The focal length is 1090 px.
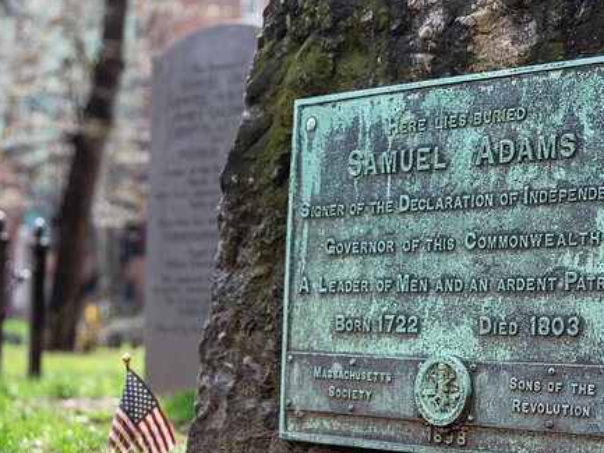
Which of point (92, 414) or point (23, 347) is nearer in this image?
point (92, 414)

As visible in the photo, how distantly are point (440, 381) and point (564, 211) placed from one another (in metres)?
0.77

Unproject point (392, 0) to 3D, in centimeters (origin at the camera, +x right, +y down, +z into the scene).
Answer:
(37, -92, 442)

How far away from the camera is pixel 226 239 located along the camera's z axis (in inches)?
190

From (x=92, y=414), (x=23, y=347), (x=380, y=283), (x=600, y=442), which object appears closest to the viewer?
(x=600, y=442)

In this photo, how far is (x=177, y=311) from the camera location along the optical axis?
30.8 feet

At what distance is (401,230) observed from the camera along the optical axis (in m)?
4.20

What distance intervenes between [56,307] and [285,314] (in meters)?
13.3

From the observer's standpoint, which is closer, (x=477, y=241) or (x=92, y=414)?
(x=477, y=241)

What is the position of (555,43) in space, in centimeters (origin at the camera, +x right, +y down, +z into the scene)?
(92, -66, 391)

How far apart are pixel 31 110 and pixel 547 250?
2161cm

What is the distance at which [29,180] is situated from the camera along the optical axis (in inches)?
1086

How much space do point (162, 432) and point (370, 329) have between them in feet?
4.32

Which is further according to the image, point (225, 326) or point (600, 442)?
point (225, 326)

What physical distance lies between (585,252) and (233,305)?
1.68m

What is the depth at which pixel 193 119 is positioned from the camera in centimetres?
937

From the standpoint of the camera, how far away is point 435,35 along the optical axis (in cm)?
426

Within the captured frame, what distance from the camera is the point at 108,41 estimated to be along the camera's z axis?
16488mm

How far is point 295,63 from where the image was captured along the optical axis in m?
4.76

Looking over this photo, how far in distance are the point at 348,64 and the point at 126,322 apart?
1869cm

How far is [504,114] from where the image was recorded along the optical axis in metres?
3.96

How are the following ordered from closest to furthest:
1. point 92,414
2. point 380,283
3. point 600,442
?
point 600,442 < point 380,283 < point 92,414

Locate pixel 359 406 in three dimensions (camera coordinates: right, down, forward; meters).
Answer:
(0.22, 0.69, 4.18)
